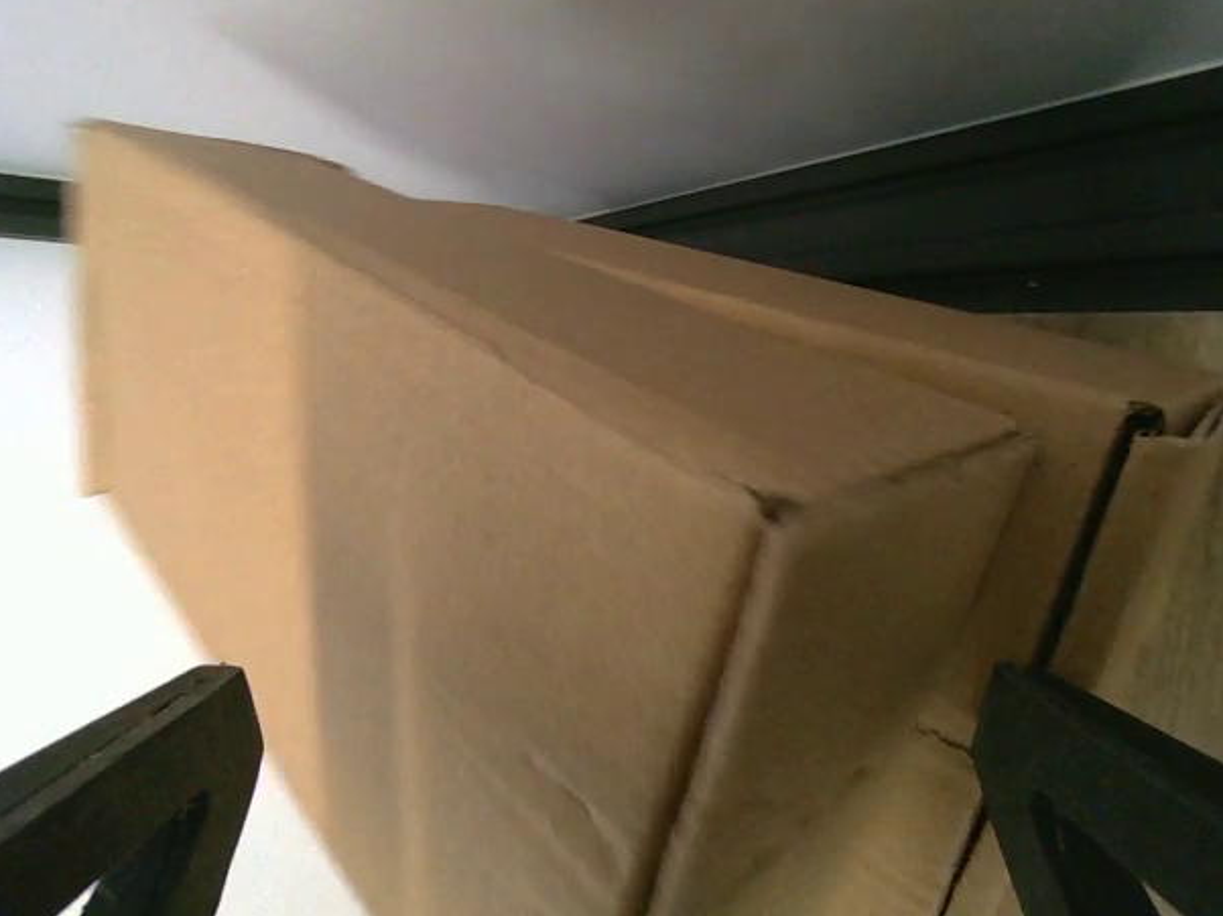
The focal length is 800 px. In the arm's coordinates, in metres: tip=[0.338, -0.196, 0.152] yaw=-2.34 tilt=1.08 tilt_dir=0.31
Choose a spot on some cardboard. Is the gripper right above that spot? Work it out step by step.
Cardboard: at (590, 573)
Going straight down, the gripper lands at: (1178, 592)
Gap right in the picture ~ 0.014 m (measured parallel to the ground, though from here the point appears left of the landing spot)
Gap up in the picture ~ 0.021 m
Picture right, in the arm's axes = (cos(yaw), sin(yaw)) = (cos(-2.34), sin(-2.34)) = (-0.696, -0.718)
Picture up, in the arm's axes = (-sin(yaw), cos(yaw)) = (0.718, -0.696)
Move = gap right * picture right + gap up * picture up = 0.014 * (-0.696, -0.718) + 0.021 * (0.718, -0.696) = (0.005, -0.025) m
Target = tip + move = (0.338, -0.196) + (0.005, -0.025) = (0.343, -0.221) m
Length of the move = sqrt(0.005**2 + (-0.025)**2) = 0.025 m
Lined up (within 0.02 m)? 0.025 >= 0.02, so no
